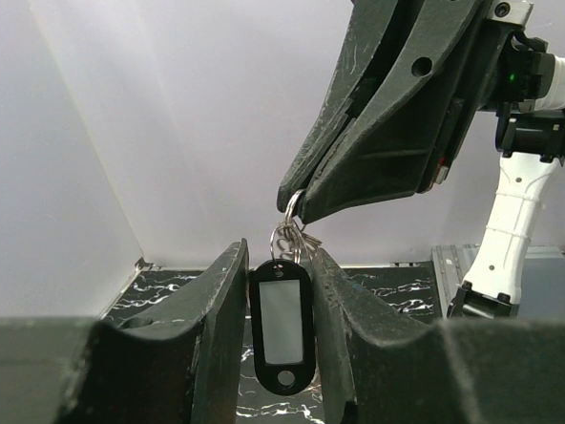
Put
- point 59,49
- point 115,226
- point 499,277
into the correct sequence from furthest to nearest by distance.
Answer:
point 115,226 > point 59,49 > point 499,277

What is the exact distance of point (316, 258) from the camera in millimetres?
136

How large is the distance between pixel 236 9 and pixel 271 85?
0.14 meters

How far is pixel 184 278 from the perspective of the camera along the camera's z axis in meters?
0.91

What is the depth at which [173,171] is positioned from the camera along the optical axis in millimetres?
842

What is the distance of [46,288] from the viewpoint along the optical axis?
75.6 centimetres

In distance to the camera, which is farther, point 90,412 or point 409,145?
point 409,145

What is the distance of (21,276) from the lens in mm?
708

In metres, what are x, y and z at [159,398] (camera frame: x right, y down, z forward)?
(-0.010, 0.015, 0.030)

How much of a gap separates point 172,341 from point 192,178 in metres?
0.83

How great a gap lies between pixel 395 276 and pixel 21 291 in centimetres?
73.2

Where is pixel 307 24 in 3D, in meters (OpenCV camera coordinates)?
(0.042, -0.311, 0.614)

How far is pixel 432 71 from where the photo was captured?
0.15m

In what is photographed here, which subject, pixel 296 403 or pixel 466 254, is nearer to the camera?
pixel 296 403

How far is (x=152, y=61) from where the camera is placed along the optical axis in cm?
70.6

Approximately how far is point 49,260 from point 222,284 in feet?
2.68

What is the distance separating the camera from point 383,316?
7.4 centimetres

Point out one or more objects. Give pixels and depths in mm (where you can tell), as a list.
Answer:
- tag [282, 326]: 118 mm
- thin metal ring [291, 233]
